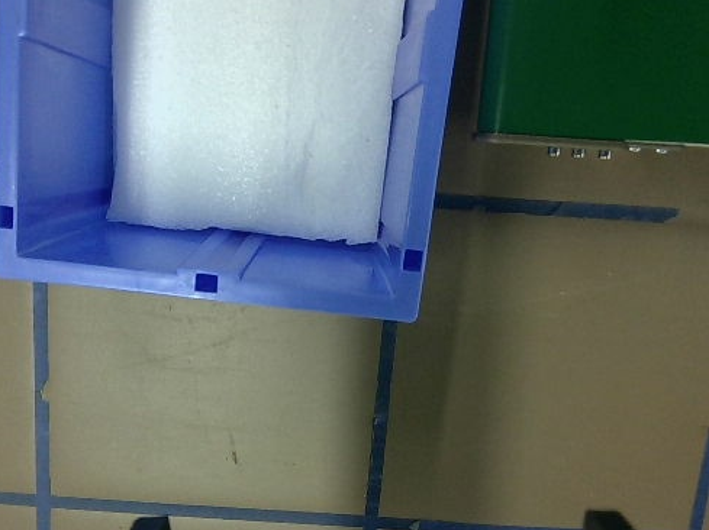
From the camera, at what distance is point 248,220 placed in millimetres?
412

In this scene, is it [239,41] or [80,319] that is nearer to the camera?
[239,41]

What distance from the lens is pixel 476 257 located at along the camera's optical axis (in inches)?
18.01

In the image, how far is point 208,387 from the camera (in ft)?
1.521

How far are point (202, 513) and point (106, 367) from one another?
0.129 metres

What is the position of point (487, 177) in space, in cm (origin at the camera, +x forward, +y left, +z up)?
(44.8, -8.7, 5.7)

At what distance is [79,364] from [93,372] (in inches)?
0.45

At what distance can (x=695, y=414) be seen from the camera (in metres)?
0.486

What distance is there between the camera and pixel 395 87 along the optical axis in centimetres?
39.9

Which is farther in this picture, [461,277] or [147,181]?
[461,277]

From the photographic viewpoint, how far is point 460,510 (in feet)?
1.607

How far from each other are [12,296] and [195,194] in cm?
15.4

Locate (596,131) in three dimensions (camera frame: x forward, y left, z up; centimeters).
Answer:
(37.4, -13.1, 7.2)

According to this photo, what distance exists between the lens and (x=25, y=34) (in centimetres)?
29.1

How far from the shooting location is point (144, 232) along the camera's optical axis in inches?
15.78

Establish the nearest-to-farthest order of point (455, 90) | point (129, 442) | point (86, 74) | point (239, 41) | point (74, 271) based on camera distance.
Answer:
point (74, 271)
point (86, 74)
point (239, 41)
point (455, 90)
point (129, 442)

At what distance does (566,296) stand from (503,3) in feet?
0.654

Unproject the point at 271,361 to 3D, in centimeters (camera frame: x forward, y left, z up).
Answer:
(46.3, 5.7, -6.7)

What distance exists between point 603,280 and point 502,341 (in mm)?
79

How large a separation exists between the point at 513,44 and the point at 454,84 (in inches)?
2.91

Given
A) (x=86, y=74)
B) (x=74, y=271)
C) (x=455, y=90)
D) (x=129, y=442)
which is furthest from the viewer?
(x=129, y=442)

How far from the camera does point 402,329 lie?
464 millimetres

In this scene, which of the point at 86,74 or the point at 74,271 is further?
the point at 86,74
